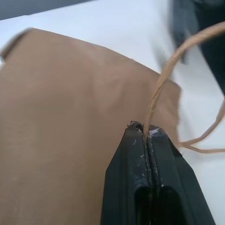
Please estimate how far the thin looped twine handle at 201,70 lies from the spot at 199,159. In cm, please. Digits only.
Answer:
13.3
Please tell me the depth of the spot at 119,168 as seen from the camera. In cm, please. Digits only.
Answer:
6.4
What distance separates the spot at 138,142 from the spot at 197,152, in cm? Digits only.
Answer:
11.4
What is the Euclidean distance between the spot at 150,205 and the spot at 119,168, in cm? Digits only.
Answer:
1.6
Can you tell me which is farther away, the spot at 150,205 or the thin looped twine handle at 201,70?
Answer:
thin looped twine handle at 201,70
